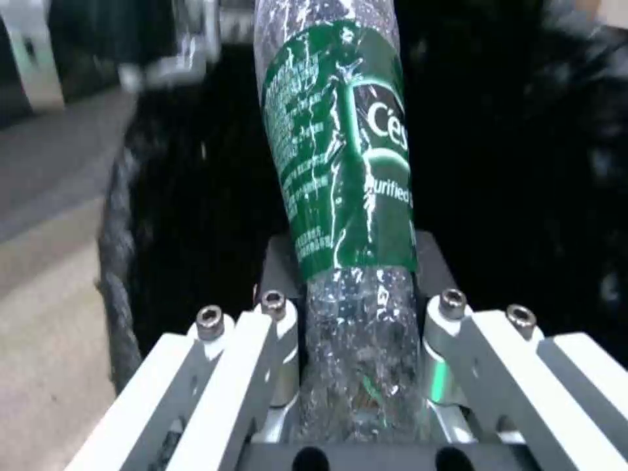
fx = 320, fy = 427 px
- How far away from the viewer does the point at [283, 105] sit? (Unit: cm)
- 10.6 centimeters
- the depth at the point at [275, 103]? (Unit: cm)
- 10.9 centimeters
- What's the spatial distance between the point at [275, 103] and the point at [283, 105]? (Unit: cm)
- 0.4 centimeters
